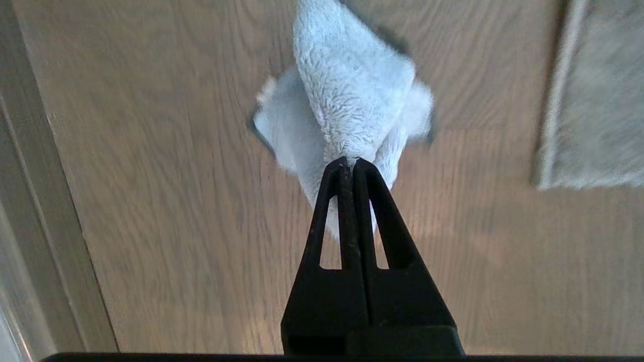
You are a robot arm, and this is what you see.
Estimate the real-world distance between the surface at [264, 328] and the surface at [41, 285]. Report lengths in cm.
18.8 cm or so.
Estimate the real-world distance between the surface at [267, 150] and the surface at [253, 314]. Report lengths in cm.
16.6 cm or so.
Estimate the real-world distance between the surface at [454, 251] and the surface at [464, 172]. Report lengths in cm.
7.6 cm or so.
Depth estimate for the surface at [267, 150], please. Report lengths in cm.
26.3 cm.
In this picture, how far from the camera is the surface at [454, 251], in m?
Roughly 0.296 m from the viewpoint.
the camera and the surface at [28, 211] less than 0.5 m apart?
Yes
